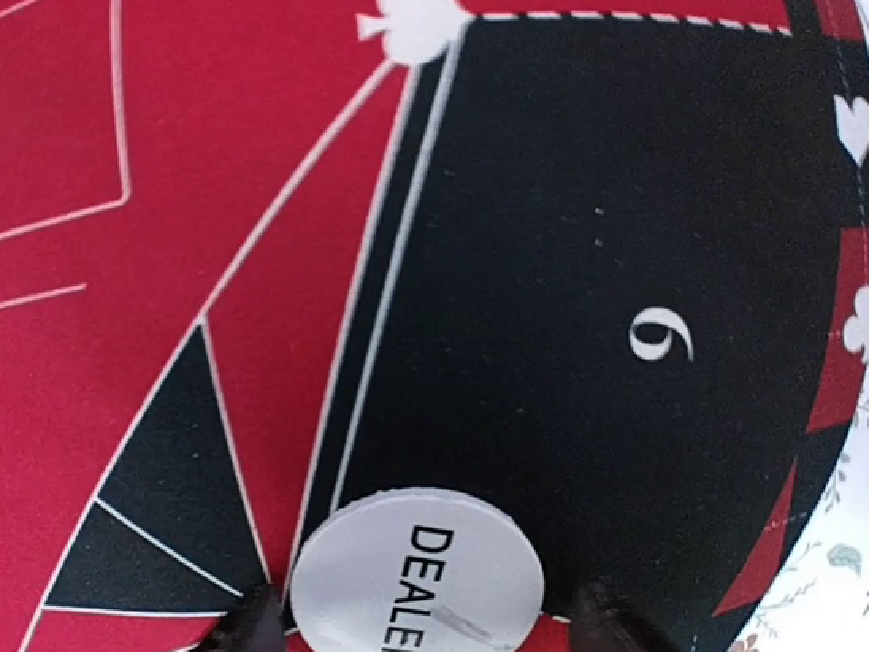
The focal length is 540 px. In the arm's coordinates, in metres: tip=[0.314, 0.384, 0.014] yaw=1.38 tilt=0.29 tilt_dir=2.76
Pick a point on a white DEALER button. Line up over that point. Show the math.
White DEALER button: pixel (417, 589)
Where the gripper would land: (426, 609)
Gap right in the picture ≈ -0.002 m
Gap up in the picture ≈ 0.007 m
Picture right, in the arm's axes = (cos(yaw), sin(yaw)) = (cos(1.38), sin(1.38)) = (0.190, 0.982)
Picture up, in the arm's axes = (-sin(yaw), cos(yaw)) = (-0.982, 0.190)
Move = gap right × picture right + gap up × picture up = -0.002 × (0.190, 0.982) + 0.007 × (-0.982, 0.190) = (-0.007, -0.001) m
Target = tip + move = (0.314, 0.384) + (-0.007, -0.001) = (0.307, 0.383) m
Length of the move = √((-0.007)² + (-0.001)²) = 0.007 m
Lined up already (within 0.02 m)? 0.007 < 0.02, so yes
